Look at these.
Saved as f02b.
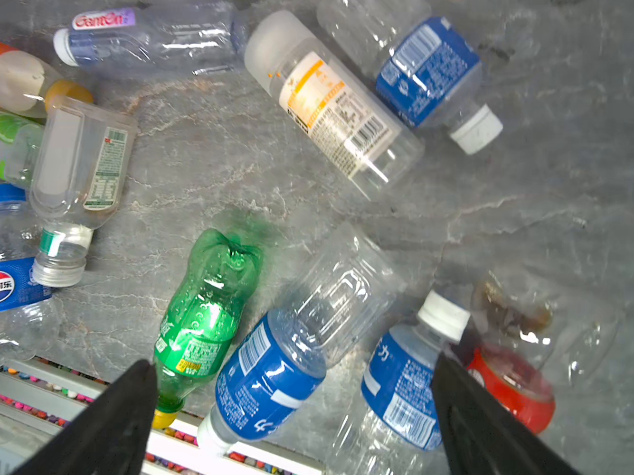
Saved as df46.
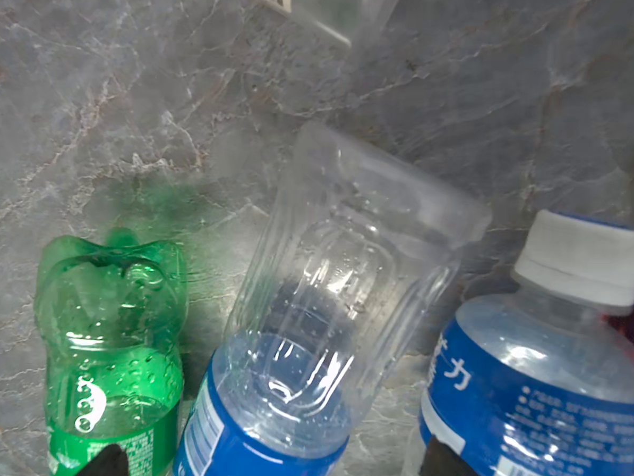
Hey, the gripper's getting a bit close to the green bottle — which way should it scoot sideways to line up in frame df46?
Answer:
Left
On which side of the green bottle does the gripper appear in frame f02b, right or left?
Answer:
Right
